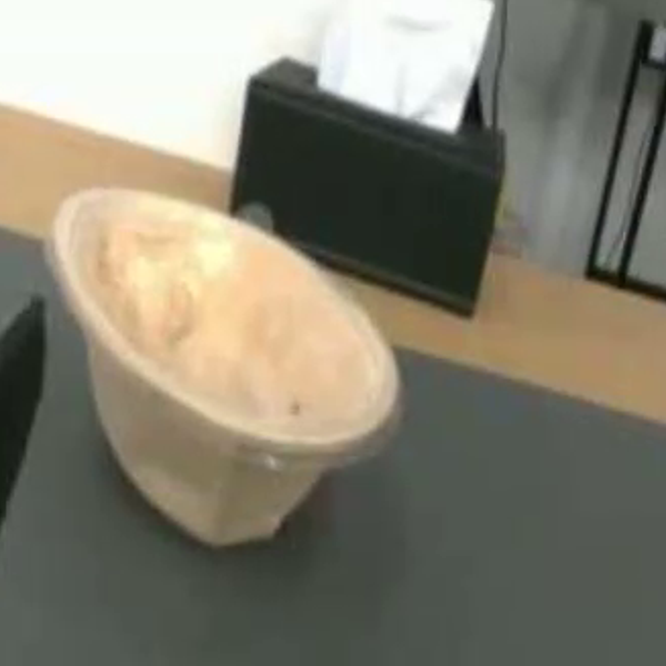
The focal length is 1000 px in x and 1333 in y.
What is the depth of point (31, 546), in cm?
39.8
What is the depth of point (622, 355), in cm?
79.2
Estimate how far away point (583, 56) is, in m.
3.365
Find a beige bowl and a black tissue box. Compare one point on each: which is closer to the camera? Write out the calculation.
Beige bowl: pixel (237, 430), depth ≈ 37.3 cm
Black tissue box: pixel (385, 196), depth ≈ 75.2 cm
Comparison: 37.3 < 75.2
Closer to the camera: beige bowl
